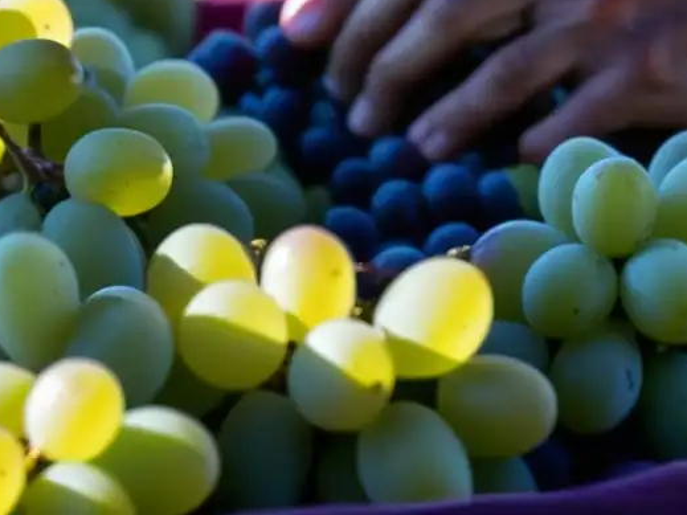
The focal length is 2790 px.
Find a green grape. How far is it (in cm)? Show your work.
Location: (27, 297)
Endpoints: (13, 234), (40, 367)
Span in the image = √((40 - 13)² + (367 - 234)²) = 136 px
True span ≈ 2.3 cm
Depth = focal length × true span / span in the image = 2790 × 2.3 / 136 = 47.2 cm
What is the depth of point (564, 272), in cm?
51.4
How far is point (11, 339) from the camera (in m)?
0.48
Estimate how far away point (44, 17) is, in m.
0.60
